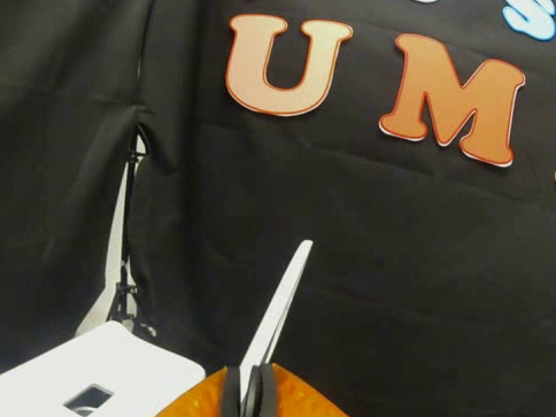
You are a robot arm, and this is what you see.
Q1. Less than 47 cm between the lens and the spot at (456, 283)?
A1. No.

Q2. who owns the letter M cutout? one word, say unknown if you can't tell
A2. Unknown

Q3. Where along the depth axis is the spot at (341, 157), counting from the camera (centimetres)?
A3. 107.1

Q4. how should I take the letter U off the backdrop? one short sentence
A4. Peel it gently from one edge so it doesn't bend or tear.

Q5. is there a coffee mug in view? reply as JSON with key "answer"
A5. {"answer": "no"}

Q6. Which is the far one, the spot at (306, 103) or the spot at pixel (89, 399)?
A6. spot at (306, 103)

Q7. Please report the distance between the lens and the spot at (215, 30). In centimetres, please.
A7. 114.1

